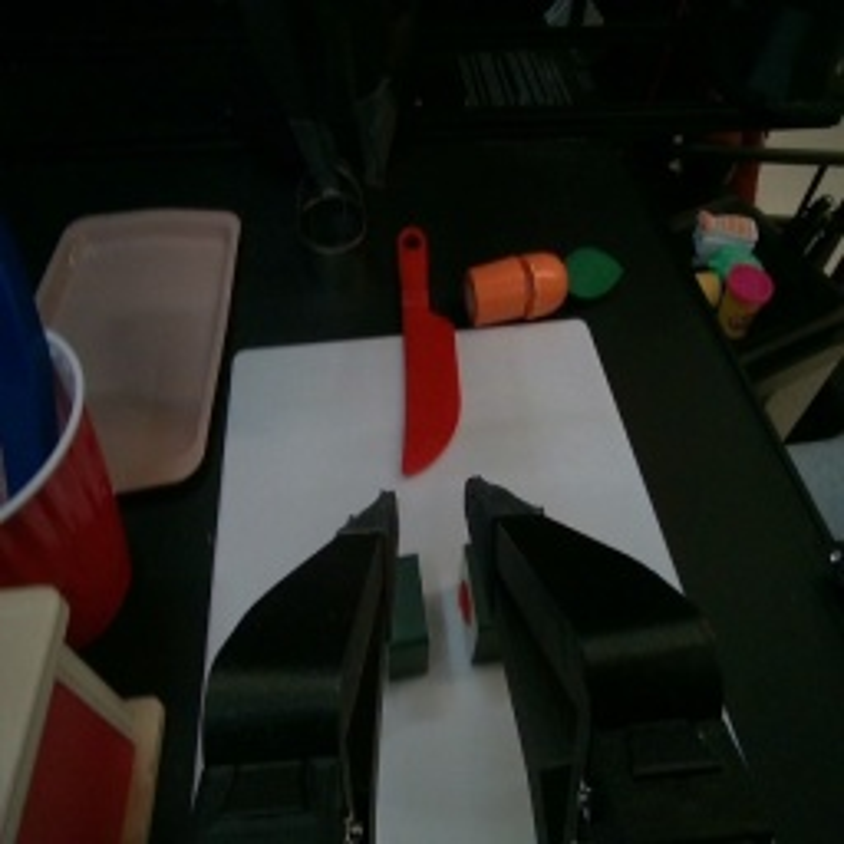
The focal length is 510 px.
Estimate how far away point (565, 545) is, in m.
0.099
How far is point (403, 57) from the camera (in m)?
0.463
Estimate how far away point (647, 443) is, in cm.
33.8
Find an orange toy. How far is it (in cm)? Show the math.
Pixel: (509, 288)
Opposite edges: (465, 297), (569, 280)
Size in pixels = sqrt((569 - 465)**2 + (297 - 280)**2) = 105 px
Real size ~ 7.9 cm
Distance = focal length * real size / size in pixels = 510 * 7.9 / 105 = 38.4 cm
